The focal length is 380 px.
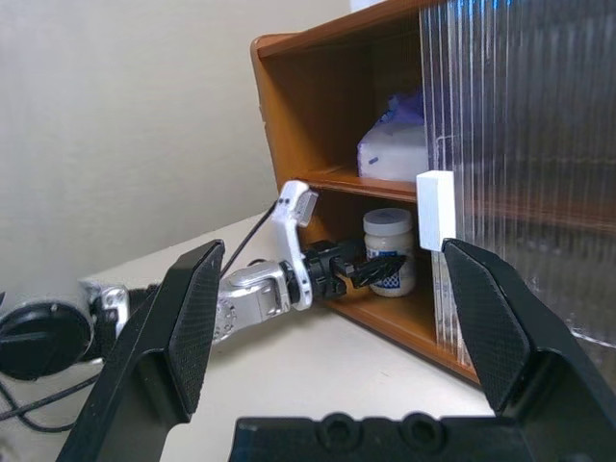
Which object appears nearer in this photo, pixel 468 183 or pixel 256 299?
pixel 468 183

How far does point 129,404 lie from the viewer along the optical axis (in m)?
0.062

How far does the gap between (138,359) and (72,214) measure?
88.9cm

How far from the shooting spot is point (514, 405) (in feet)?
0.242

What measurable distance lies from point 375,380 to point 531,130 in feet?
0.783

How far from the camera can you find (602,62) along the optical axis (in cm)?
18.5

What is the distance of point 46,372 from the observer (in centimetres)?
25.6

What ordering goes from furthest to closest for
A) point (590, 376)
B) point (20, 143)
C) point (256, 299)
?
point (20, 143)
point (256, 299)
point (590, 376)

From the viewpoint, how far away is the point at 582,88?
0.194m

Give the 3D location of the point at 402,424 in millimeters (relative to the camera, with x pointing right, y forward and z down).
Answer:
(17, 62, 33)

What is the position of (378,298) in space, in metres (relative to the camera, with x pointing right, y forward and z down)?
(0.084, 0.418, 0.076)

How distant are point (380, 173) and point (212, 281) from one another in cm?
28.5

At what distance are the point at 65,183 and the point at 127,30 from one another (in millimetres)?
354

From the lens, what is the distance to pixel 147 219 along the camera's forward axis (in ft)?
2.945

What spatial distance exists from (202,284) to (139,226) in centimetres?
87.9

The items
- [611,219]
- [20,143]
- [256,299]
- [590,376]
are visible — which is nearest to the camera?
[590,376]

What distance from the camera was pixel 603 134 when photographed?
19.4 cm

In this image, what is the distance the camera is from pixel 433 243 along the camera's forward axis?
0.904ft

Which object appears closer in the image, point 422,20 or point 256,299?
point 422,20

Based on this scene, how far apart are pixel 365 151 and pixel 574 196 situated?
188mm

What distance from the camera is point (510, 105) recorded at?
222 mm

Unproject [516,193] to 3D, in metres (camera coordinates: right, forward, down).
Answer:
(0.135, 0.238, -0.023)

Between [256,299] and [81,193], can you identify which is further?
[81,193]
